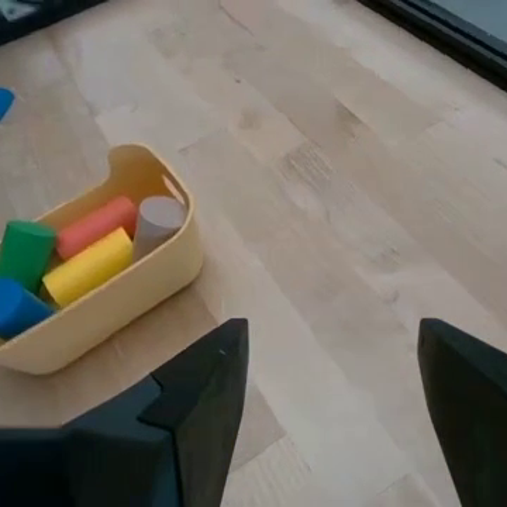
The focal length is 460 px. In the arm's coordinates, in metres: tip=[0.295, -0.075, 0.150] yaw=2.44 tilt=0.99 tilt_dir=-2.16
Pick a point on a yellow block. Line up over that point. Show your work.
Yellow block: at (88, 269)
Where the gripper would land: (364, 464)
Error right in the picture ~ -0.166 m
Error up in the picture ~ 0.114 m
Picture right, in the arm's axes = (cos(yaw), sin(yaw)) = (cos(2.44), sin(2.44)) = (-0.764, 0.645)
Picture up, in the arm's axes = (-sin(yaw), cos(yaw)) = (-0.645, -0.764)
Move = error right * picture right + error up * picture up = -0.166 * (-0.764, 0.645) + 0.114 * (-0.645, -0.764) = (0.053, -0.194) m
Goal = tip + move = (0.295, -0.075) + (0.053, -0.194) = (0.348, -0.269) m
Distance to move = sqrt(0.053**2 + (-0.194)**2) = 0.201 m
Already lined up (within 0.02 m)? 0.201 >= 0.02, so no
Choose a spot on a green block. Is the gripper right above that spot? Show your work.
Green block: at (28, 238)
Where the gripper would land: (364, 464)
Error right in the picture ~ -0.195 m
Error up in the picture ~ 0.124 m
Picture right, in the arm's axes = (cos(yaw), sin(yaw)) = (cos(2.44), sin(2.44)) = (-0.764, 0.645)
Picture up, in the arm's axes = (-sin(yaw), cos(yaw)) = (-0.645, -0.764)
Move = error right * picture right + error up * picture up = -0.195 * (-0.764, 0.645) + 0.124 * (-0.645, -0.764) = (0.069, -0.221) m
Goal = tip + move = (0.295, -0.075) + (0.069, -0.221) = (0.364, -0.296) m
Distance to move = sqrt(0.069**2 + (-0.221)**2) = 0.232 m
Lined up (within 0.02 m)? 0.232 >= 0.02, so no
